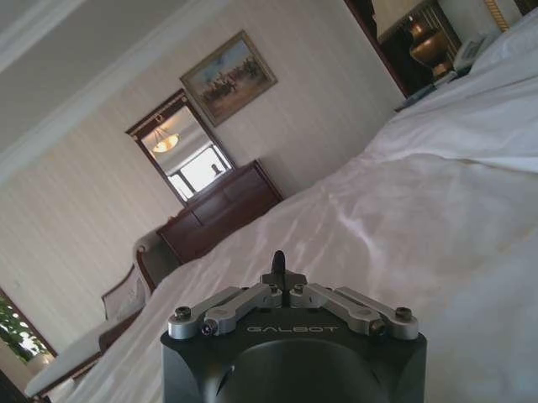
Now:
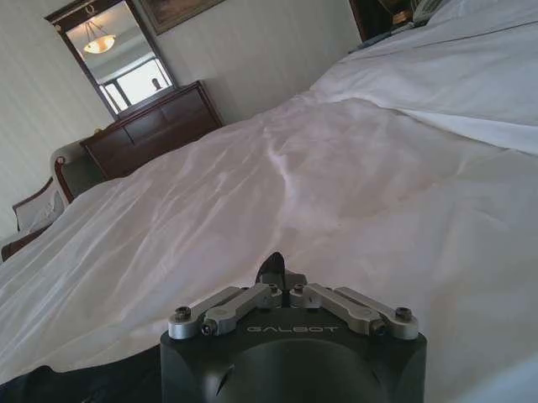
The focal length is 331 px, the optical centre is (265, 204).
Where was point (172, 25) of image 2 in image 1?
[227, 117]
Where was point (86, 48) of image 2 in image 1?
[155, 148]
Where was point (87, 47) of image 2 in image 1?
[155, 148]
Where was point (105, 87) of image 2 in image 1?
[171, 178]
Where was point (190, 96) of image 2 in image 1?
[249, 176]
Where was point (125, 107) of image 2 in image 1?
[191, 193]
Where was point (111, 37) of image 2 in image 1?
[175, 136]
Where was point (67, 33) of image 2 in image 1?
[142, 140]
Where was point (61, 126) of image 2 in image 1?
[139, 218]
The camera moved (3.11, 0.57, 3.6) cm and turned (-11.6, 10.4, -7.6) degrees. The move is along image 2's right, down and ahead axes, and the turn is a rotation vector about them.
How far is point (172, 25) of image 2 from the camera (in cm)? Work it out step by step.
In image 1: (227, 117)
Lens distortion: small
With the camera's turn undone = (227, 117) rotated by (11.6, -10.4, 7.6) degrees = (177, 26)
Parallax in x = 177 - 172 = 5 px, too small to triangulate
Estimated depth ≈ 290.9 cm
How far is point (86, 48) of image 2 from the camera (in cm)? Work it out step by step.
In image 1: (155, 148)
Lens distortion: small
With the camera's turn undone = (155, 148) rotated by (11.6, -10.4, 7.6) degrees = (88, 46)
Parallax in x = 88 - 86 = 2 px, too small to triangulate
Estimated depth ≈ 286.8 cm
